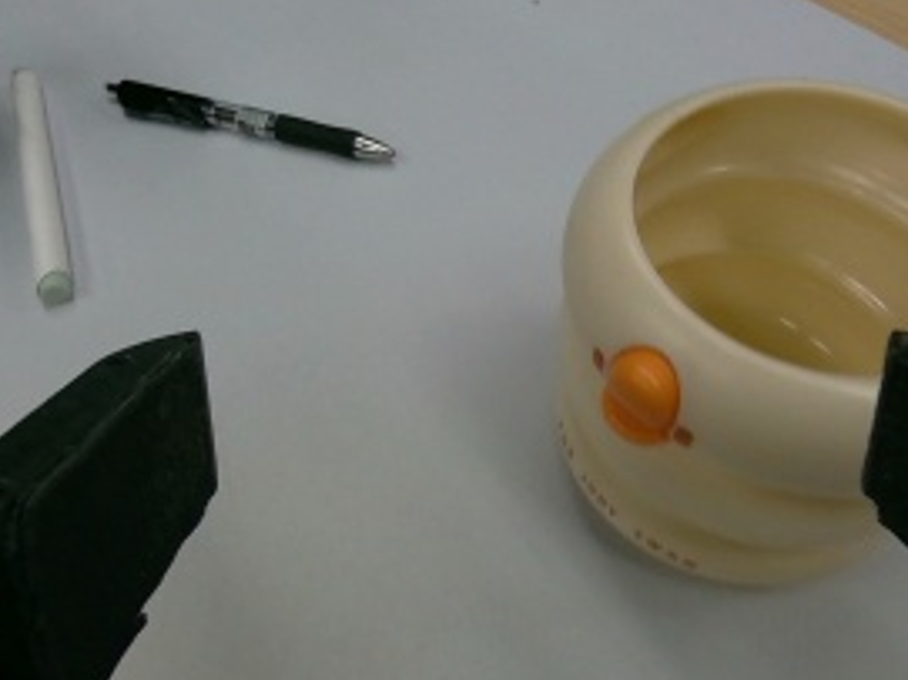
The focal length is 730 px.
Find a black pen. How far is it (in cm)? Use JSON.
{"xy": [149, 102], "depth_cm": 32.6}
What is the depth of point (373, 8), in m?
0.370
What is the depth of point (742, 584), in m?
0.193
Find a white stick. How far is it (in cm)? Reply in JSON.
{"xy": [35, 145], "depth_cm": 31.4}
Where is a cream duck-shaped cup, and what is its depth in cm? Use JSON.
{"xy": [799, 219], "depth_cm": 19.3}
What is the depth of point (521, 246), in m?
0.275
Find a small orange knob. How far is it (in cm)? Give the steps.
Position in the image: (638, 396)
Endpoints: (604, 395), (678, 395)
Span in pixels = 678 - 604 = 74 px
Actual span ≈ 1.5 cm
Distance from the camera = focal length * actual span / span in pixels = 730 * 1.5 / 74 = 14.8 cm
